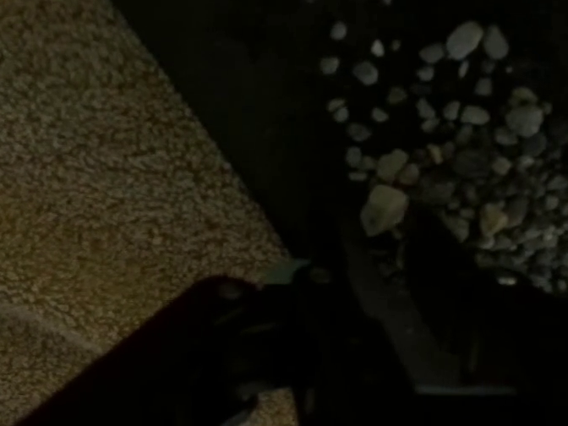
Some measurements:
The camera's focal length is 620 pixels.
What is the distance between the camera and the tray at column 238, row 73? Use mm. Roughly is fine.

Close to 162mm.

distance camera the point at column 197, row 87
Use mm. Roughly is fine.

It's 166mm away.

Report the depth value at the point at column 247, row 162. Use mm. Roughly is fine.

That's 175mm.

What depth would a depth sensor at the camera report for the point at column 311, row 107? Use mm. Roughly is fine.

It's about 165mm away.

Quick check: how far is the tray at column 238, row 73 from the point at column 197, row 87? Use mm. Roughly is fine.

The distance is about 12mm.

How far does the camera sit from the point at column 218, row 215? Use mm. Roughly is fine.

The depth is 185mm.

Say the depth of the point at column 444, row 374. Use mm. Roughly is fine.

201mm, roughly.

